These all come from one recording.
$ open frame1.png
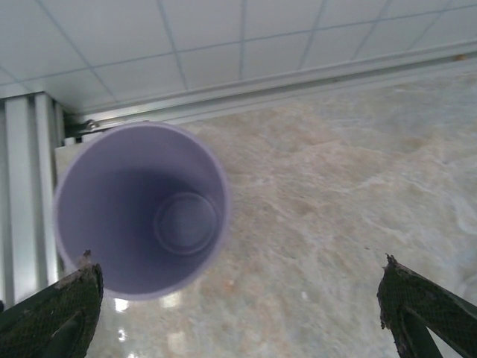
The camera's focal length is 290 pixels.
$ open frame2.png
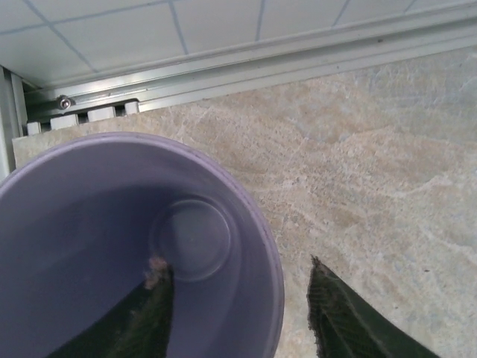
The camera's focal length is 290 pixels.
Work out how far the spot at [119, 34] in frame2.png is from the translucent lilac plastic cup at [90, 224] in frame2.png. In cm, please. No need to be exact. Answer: 15
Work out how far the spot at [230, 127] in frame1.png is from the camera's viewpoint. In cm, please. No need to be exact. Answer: 29
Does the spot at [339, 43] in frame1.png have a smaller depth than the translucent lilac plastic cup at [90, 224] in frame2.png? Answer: no
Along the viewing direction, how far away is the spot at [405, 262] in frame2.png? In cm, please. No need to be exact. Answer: 20
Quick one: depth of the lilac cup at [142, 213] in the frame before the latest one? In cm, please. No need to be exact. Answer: 24
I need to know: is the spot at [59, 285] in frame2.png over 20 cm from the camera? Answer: no
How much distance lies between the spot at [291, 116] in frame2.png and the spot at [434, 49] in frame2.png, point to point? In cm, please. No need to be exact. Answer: 13
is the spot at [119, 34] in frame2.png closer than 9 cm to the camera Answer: no
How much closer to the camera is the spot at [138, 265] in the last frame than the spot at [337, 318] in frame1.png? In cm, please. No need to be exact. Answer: 8
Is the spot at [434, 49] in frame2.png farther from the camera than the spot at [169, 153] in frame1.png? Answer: yes
